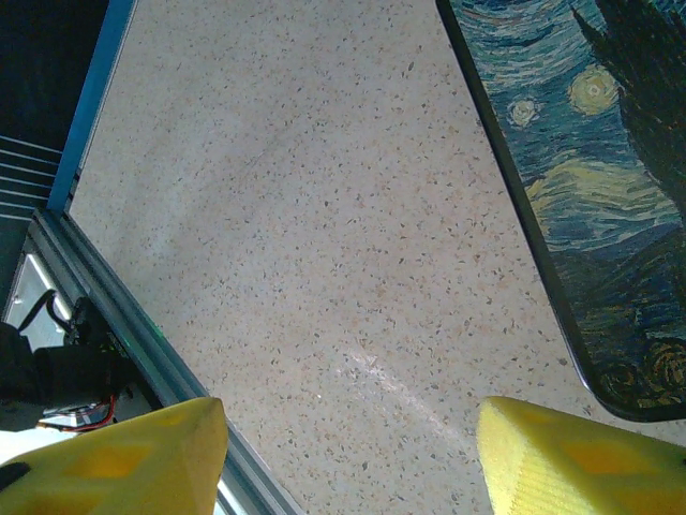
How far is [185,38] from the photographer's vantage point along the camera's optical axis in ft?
1.38

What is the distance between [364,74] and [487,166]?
0.11 m

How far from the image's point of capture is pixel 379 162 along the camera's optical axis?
0.908ft

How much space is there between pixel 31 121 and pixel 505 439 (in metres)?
0.70

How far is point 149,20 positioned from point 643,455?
1.856 ft

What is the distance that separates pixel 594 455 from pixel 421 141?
0.22m

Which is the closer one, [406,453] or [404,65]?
[406,453]

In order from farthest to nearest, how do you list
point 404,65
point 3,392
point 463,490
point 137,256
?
1. point 137,256
2. point 3,392
3. point 404,65
4. point 463,490

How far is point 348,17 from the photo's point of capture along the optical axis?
0.30 meters

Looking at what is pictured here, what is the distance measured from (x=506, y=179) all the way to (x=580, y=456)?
10.0 centimetres

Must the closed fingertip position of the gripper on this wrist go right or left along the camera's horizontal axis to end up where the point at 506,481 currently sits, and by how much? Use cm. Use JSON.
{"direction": "right", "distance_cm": 2.9}

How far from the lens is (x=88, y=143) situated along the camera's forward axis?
1.881 ft

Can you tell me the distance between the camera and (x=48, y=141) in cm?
58.4

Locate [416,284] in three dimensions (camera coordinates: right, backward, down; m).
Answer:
(0.044, -0.255, 0.014)

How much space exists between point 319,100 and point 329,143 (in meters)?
0.04

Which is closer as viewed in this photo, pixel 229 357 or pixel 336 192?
pixel 336 192

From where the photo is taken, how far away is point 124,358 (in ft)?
1.42

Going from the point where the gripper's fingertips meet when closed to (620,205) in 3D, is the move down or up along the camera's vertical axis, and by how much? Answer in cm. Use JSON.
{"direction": "up", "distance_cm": 5.2}

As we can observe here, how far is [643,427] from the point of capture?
18.6cm

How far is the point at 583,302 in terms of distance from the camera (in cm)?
12.9

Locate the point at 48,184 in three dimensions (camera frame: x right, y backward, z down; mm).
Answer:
(-436, -612, -115)

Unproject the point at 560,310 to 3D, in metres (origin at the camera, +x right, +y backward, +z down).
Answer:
(0.069, -0.133, 0.016)

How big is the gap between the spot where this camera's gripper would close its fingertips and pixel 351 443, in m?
0.20

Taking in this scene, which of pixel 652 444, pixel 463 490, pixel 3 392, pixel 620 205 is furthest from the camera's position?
pixel 3 392

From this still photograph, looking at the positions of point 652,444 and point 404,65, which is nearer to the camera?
point 652,444

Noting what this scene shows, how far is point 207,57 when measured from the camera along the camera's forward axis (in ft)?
1.30

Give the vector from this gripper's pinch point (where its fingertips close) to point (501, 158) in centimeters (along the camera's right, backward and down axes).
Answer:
(5.4, -5.5, -7.1)
